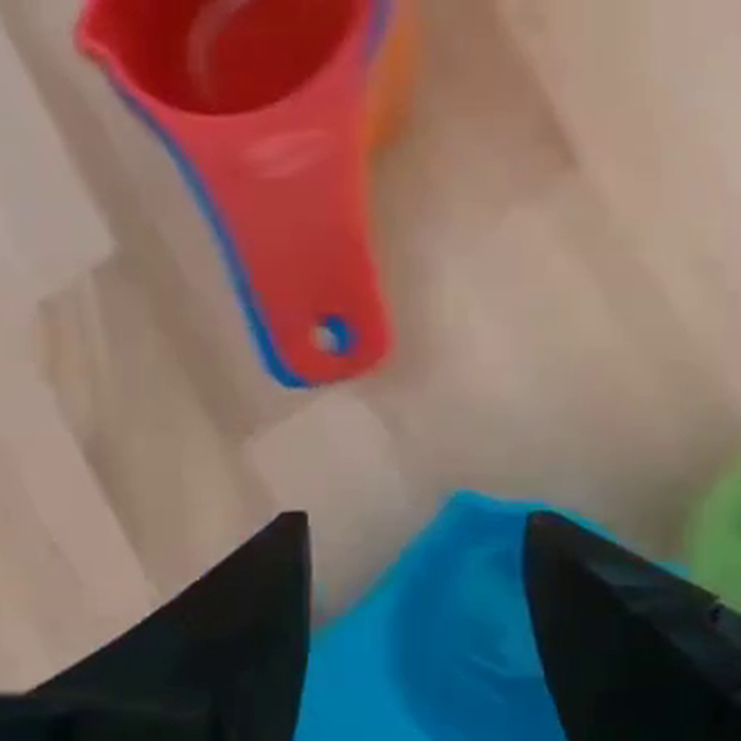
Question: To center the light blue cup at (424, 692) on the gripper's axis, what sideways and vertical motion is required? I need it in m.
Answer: The gripper should go 0.006 m to the right and 0.067 m down.

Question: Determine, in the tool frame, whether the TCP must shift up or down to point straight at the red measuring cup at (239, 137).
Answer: Shift up.

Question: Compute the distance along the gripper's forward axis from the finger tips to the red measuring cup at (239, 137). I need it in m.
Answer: 0.083 m or so.

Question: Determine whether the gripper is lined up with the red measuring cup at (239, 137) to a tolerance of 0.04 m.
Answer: No

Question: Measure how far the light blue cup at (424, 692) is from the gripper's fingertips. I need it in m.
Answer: Something like 0.081 m.

